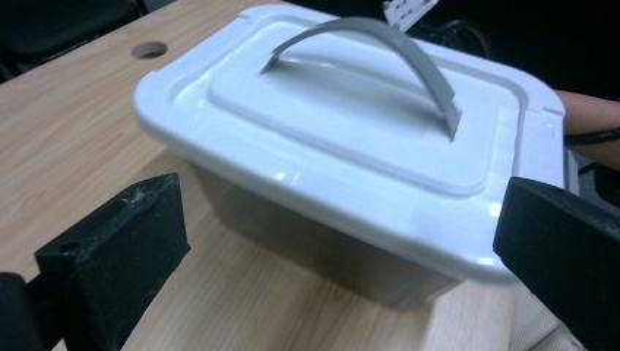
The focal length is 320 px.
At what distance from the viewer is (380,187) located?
0.161 meters

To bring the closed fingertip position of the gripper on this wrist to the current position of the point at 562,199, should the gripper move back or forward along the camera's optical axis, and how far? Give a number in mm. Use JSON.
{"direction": "back", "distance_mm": 44}

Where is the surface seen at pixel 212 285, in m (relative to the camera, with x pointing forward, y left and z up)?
(0.249, 0.076, -0.086)

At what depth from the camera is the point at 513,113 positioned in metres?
0.204

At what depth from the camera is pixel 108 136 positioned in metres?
0.345

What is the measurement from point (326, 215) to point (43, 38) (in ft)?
3.471

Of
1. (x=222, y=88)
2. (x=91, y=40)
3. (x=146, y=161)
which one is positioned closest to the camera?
(x=222, y=88)

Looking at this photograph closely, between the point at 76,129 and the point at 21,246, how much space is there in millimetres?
143

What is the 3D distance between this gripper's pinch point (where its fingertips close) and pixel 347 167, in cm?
5.8

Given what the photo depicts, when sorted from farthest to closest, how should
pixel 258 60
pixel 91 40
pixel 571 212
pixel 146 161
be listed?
pixel 91 40 → pixel 146 161 → pixel 258 60 → pixel 571 212

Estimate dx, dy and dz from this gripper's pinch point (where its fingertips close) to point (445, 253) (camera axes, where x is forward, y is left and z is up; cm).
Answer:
(2.6, -5.0, -2.7)

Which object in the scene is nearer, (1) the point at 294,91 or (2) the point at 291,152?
(2) the point at 291,152

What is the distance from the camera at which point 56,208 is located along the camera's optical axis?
0.937 feet

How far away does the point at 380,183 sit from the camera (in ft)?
0.536

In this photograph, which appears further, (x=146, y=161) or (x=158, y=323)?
(x=146, y=161)

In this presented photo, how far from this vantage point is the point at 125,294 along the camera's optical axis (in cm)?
6.3

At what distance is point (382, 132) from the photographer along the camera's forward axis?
0.184 meters

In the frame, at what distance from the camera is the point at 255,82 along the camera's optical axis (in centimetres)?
20.8

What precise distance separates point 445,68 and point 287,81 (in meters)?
0.117

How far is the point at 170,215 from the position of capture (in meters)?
0.077

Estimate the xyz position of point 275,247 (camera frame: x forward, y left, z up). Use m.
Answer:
(0.272, 0.029, -0.062)

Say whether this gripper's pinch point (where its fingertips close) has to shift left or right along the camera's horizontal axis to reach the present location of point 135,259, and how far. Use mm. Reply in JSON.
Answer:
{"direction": "left", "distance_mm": 46}

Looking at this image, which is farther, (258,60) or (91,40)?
(91,40)

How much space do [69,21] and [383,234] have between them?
3.731 ft

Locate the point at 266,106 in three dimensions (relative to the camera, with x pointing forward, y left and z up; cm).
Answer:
(19.3, 2.6, 4.2)

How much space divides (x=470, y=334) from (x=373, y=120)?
6.99 inches

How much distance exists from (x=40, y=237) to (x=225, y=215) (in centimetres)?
15.5
